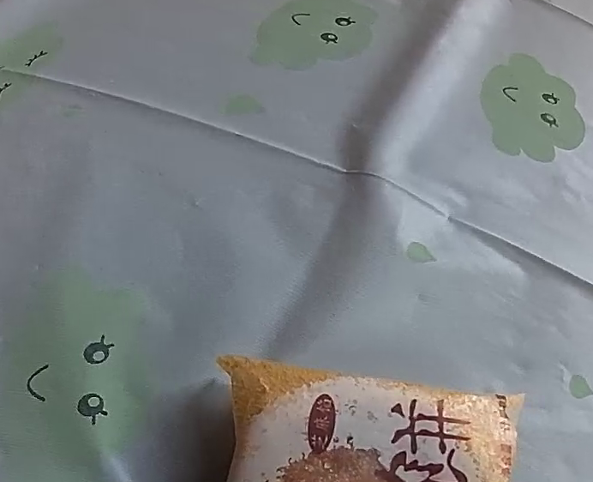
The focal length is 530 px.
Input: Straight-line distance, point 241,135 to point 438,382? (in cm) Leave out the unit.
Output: 10
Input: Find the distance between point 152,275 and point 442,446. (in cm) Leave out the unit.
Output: 9
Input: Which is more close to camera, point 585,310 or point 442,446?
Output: point 442,446
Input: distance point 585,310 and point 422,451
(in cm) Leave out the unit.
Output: 8
